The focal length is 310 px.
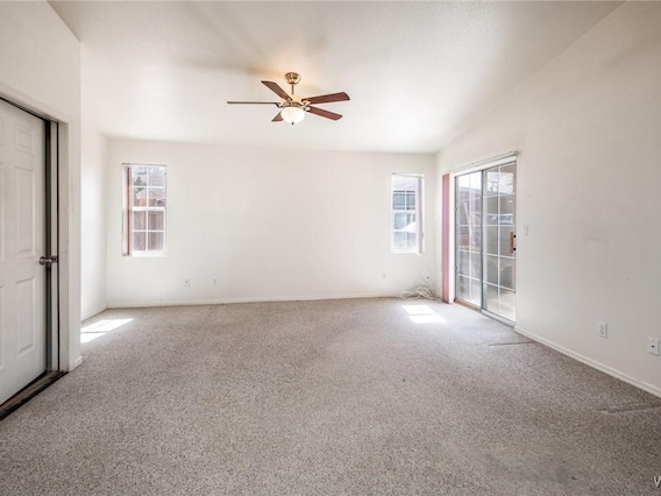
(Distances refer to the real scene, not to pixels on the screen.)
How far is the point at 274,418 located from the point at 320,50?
289 cm

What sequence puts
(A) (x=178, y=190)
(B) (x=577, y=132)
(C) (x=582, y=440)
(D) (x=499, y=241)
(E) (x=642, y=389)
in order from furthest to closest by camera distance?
(A) (x=178, y=190), (D) (x=499, y=241), (B) (x=577, y=132), (E) (x=642, y=389), (C) (x=582, y=440)

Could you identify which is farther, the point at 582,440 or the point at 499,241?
the point at 499,241

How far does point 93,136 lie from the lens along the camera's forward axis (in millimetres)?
4374

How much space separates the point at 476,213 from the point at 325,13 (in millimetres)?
3310

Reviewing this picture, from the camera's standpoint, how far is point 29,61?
219cm

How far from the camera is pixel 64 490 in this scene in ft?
4.75

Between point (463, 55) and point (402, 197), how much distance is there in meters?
2.95

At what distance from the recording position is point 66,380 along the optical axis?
2.51 m

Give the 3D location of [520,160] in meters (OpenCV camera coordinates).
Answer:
(2.16, -1.00, 3.40)

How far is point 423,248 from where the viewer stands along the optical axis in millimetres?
5579

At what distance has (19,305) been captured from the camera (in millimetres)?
2289

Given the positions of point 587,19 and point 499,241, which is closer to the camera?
point 587,19

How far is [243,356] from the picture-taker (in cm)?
294

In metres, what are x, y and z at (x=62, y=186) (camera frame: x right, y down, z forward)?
(-2.12, -0.48, 2.58)

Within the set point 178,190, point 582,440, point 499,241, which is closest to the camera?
point 582,440

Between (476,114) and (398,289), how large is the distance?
302cm

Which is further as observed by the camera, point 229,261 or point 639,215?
point 229,261

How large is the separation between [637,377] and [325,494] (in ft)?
8.18

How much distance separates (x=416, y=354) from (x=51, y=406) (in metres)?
2.76

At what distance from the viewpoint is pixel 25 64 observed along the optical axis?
84.9 inches

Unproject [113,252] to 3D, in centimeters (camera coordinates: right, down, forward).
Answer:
(-324, 6, 483)

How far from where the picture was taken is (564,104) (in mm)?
2822
